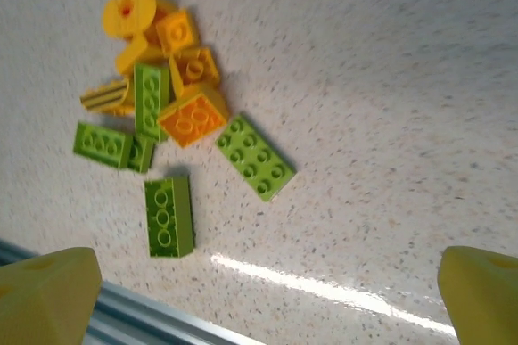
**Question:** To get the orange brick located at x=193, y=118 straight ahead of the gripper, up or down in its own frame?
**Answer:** down

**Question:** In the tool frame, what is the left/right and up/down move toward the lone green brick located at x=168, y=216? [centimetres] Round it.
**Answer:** left: 8cm, then down: 11cm

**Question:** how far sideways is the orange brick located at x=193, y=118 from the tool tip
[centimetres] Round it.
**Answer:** left: 6cm

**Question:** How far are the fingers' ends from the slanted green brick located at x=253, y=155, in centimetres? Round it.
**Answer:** about 17cm

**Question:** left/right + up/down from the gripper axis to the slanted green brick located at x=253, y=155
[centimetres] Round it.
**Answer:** left: 1cm, then down: 6cm

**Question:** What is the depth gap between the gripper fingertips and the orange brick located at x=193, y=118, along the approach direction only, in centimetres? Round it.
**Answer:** about 18cm

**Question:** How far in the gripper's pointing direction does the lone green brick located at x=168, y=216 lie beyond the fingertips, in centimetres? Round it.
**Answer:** about 15cm

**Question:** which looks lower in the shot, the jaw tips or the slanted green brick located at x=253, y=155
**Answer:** the jaw tips

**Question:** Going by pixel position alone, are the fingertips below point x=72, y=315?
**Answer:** no

